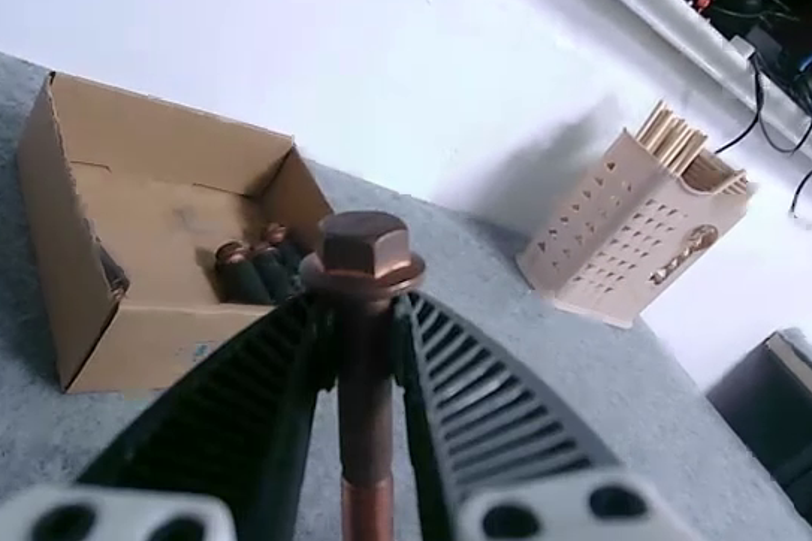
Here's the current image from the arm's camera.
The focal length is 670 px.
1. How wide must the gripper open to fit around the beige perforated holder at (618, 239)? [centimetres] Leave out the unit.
19.4
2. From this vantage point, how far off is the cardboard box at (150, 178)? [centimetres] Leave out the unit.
39.5
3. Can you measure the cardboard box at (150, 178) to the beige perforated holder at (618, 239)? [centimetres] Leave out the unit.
39.4
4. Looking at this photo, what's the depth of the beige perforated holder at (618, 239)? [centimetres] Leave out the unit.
58.8
